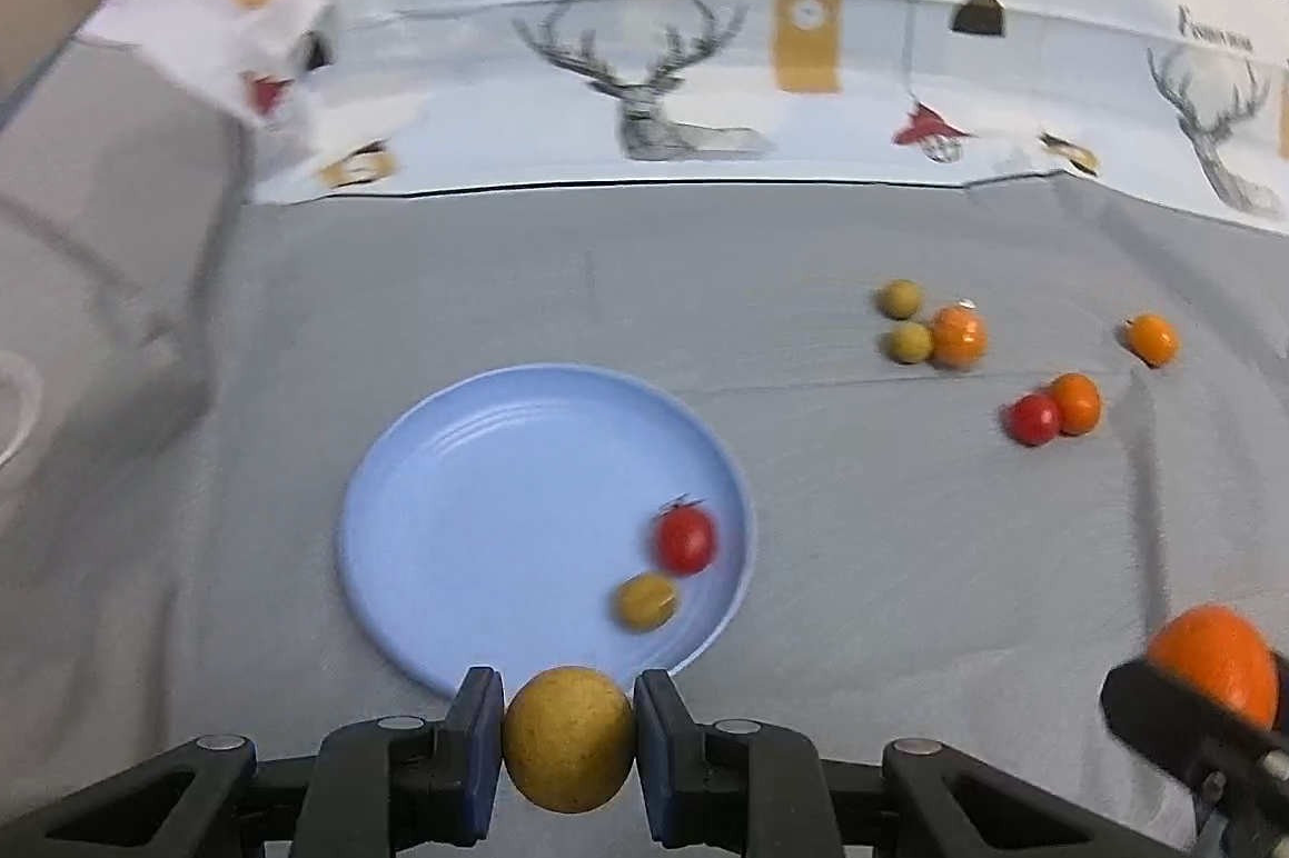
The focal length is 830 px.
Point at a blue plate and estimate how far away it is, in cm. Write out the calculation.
Pixel: (506, 505)
Endpoints: (340, 539), (753, 515)
Span in the image = sqrt((753 - 340)^2 + (539 - 515)^2) = 414 px
True span: about 19.9 cm
Distance from the camera = focal length * true span / span in the image = 830 * 19.9 / 414 = 39.9 cm
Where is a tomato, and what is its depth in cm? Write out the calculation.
Pixel: (685, 525)
Endpoints: (686, 502), (686, 575)
Span in the image = 575 - 502 = 73 px
True span: about 3.4 cm
Distance from the camera = focal length * true span / span in the image = 830 * 3.4 / 73 = 38.7 cm
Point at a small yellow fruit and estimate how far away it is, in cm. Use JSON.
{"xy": [568, 726], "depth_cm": 12.5}
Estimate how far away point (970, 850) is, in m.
0.068
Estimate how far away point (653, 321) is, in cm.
50.4
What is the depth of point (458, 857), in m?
0.324
